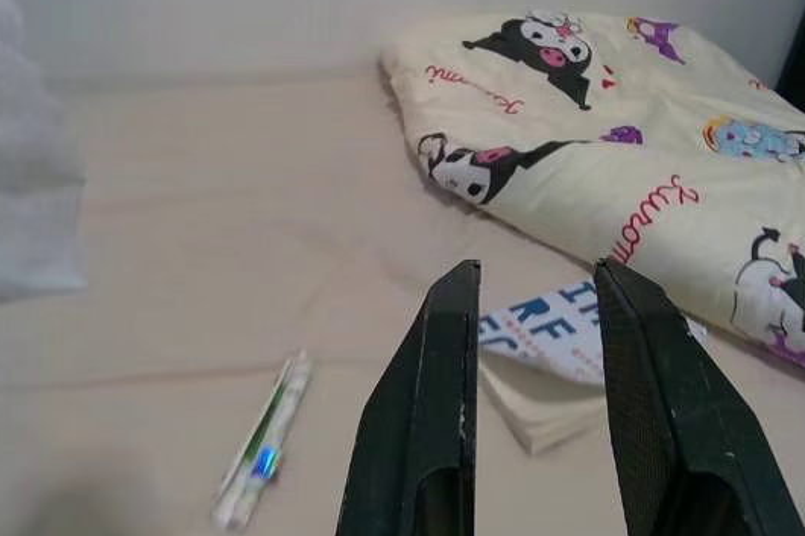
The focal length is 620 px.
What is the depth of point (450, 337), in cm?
8.2
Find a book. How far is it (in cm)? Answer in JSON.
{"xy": [576, 340], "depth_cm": 57.4}
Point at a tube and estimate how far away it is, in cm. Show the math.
Position in the image: (262, 438)
Endpoints: (223, 527), (310, 361)
Size in the image = sqrt((310 - 223)**2 + (527 - 361)**2) = 187 px
Actual size ~ 14.6 cm
Depth = focal length * actual size / size in the image = 620 * 14.6 / 187 = 48.4 cm
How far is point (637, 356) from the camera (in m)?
0.082
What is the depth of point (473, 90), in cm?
87.5
